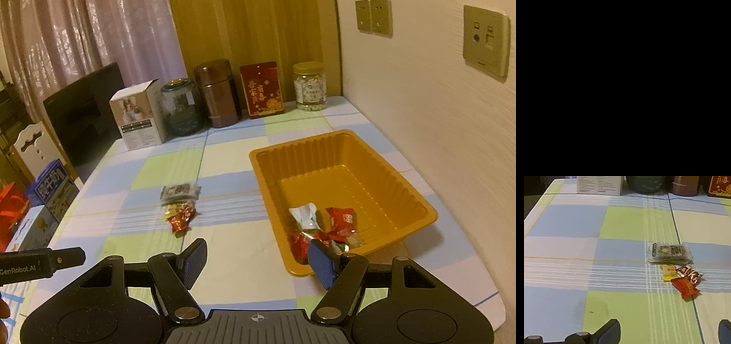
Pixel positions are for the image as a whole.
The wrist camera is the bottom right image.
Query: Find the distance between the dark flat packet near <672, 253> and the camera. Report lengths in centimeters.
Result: 41.8cm
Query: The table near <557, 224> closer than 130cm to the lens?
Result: yep
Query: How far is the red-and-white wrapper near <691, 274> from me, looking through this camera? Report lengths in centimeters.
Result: 38.4cm
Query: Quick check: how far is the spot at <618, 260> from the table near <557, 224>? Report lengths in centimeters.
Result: 19.6cm
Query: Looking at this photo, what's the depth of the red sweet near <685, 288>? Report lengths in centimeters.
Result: 36.2cm
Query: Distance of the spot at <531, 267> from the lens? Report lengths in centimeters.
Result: 40.6cm
